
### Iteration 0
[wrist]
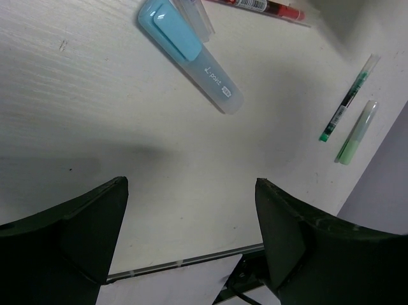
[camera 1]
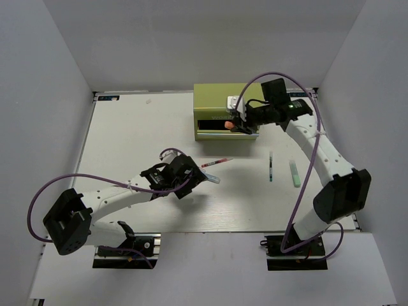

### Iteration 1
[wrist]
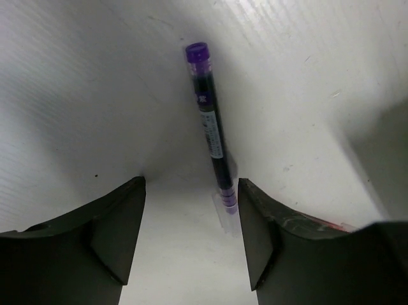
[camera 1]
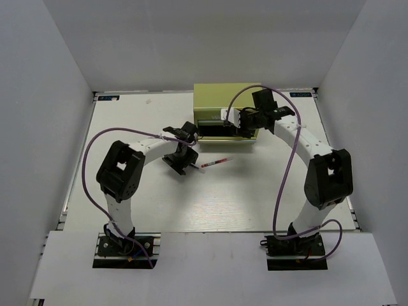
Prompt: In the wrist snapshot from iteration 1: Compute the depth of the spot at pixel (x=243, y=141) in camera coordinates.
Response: approx. 142 millimeters

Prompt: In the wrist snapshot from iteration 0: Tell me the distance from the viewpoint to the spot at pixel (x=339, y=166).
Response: approx. 477 millimeters

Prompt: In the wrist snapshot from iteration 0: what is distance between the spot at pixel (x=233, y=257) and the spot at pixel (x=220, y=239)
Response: approx. 62 millimeters

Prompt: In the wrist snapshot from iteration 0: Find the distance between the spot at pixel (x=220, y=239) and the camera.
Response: approx. 346 millimeters

